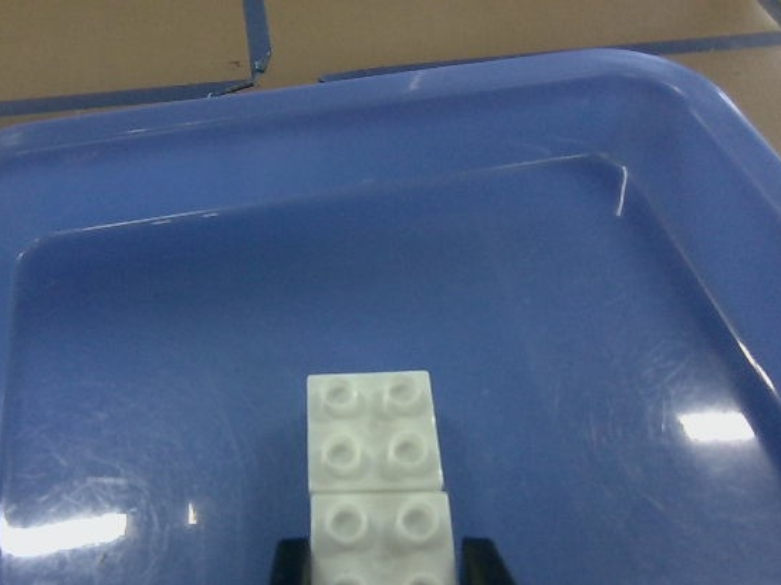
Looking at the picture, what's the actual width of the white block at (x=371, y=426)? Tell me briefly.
The white block at (x=371, y=426) measures 32 mm across.

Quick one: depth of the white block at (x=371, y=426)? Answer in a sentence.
From the viewpoint of this photo, the white block at (x=371, y=426) is 166 mm away.

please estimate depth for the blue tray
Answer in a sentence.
The distance between the lens and the blue tray is 214 mm.

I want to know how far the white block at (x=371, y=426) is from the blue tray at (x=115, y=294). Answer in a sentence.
The segment joining the white block at (x=371, y=426) and the blue tray at (x=115, y=294) has a length of 101 mm.

